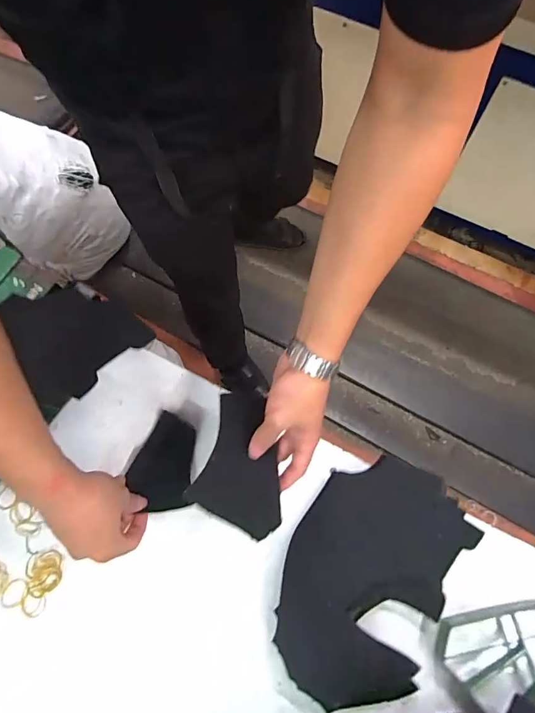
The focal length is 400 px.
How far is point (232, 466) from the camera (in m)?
0.44
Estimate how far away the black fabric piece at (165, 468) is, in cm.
51.8
